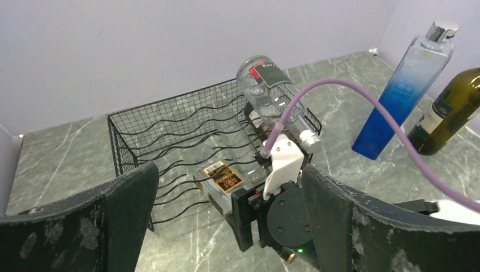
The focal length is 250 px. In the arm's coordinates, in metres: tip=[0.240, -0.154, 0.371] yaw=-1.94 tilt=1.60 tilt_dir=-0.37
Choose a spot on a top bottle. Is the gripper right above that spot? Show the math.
Top bottle: pixel (271, 90)
Where the gripper would land: below the picture
Offset right in the picture ≈ 0.065 m
Offset up in the picture ≈ 0.275 m
Picture right, in the arm's axes = (cos(yaw), sin(yaw)) = (cos(-1.94), sin(-1.94)) = (-0.361, -0.933)
Picture up, in the arm's axes = (-sin(yaw), cos(yaw)) = (0.933, -0.361)
Move = offset right × picture right + offset up × picture up = 0.065 × (-0.361, -0.933) + 0.275 × (0.933, -0.361) = (0.233, -0.160) m
Goal = tip + move = (0.240, -0.154) + (0.233, -0.160) = (0.473, -0.314) m
Length of the move = √(0.233² + (-0.160)²) = 0.283 m
Lined up (within 0.02 m)? 0.283 ≥ 0.02, so no
